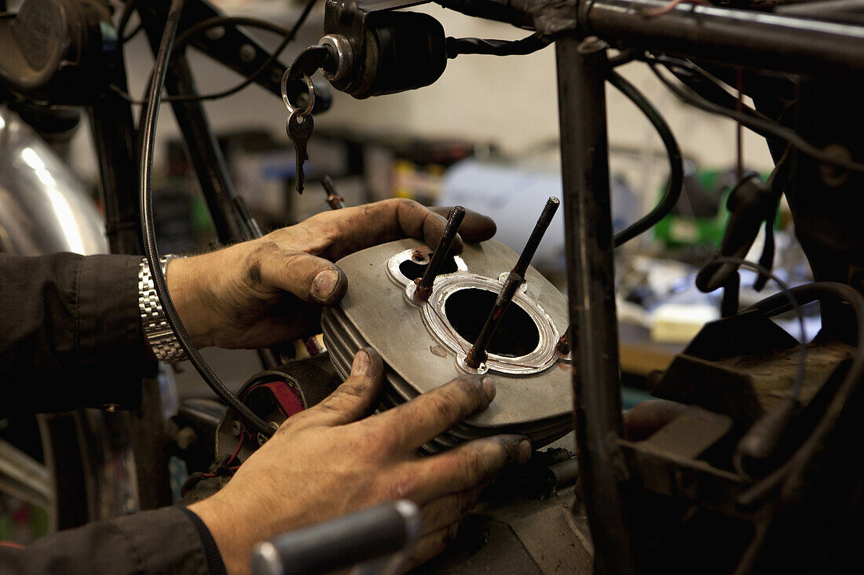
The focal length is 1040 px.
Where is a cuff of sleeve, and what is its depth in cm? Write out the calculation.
Location: (111, 332)
Opposite edges: (105, 256), (118, 405)
Size in pixels = sqrt((118 - 105)**2 + (405 - 256)**2) = 150 px
Real size ~ 9.2 cm
Depth = focal length * real size / size in pixels = 1040 * 9.2 / 150 = 63.8 cm
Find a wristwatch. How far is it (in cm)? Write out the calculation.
Location: (156, 316)
Opposite edges: (143, 257), (167, 362)
Size in pixels = sqrt((167 - 143)**2 + (362 - 257)**2) = 108 px
Real size ~ 6.6 cm
Depth = focal length * real size / size in pixels = 1040 * 6.6 / 108 = 63.6 cm
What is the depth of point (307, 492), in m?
0.48
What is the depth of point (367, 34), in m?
0.49
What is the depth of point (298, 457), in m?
0.49
